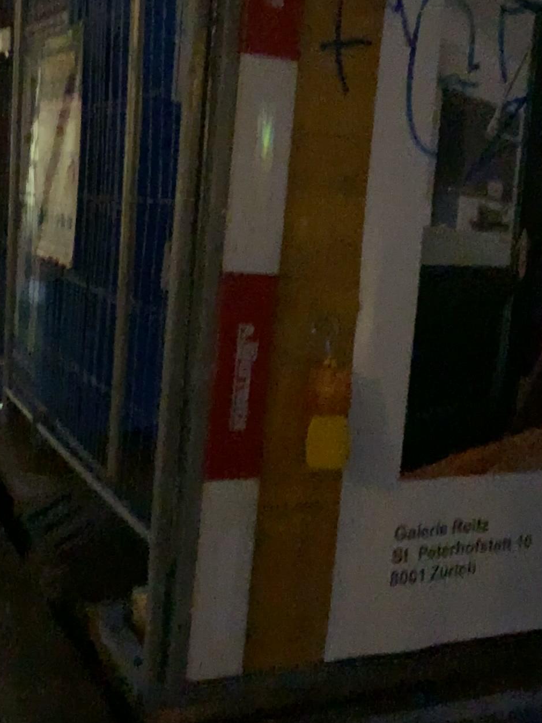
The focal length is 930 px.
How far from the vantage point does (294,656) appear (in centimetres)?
245

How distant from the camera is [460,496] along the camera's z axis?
258cm

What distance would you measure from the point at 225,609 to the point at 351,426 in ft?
1.77

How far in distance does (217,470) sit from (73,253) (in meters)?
1.35

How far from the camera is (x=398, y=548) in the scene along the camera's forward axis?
251 centimetres

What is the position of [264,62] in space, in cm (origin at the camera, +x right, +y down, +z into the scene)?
(-1, -68, 207)

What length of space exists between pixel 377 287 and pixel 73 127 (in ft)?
4.59

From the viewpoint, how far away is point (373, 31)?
219 cm

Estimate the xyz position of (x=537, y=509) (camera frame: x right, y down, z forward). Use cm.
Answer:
(78, 43, 273)

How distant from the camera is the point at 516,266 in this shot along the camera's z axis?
99.1 inches

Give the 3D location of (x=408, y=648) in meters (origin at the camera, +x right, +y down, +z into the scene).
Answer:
(0.38, 0.78, 2.61)

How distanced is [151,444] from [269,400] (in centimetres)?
54

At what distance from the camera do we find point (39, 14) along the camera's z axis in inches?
154

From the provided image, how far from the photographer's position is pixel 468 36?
2329mm

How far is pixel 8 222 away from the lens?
14.5ft

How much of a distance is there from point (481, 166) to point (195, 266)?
0.85m

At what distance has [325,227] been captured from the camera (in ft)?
7.37
